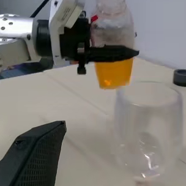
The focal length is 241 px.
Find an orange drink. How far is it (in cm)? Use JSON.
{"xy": [114, 73], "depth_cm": 36.0}
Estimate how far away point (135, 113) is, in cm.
19.3
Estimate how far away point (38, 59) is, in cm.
33.5
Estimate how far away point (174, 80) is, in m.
0.667
